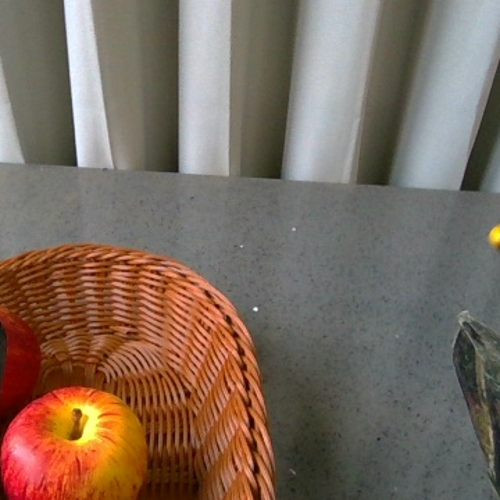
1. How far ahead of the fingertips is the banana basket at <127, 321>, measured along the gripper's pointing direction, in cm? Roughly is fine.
Still 25 cm.
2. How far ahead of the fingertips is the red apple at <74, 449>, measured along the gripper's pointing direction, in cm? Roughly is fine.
Still 9 cm.
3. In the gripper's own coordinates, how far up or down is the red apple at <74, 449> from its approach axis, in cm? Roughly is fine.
Go 15 cm down.
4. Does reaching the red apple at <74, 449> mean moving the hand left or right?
Confirmed: left.
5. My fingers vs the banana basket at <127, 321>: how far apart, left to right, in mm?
Probably 44 mm left.
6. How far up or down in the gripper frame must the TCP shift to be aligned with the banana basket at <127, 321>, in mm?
The gripper should go 210 mm down.
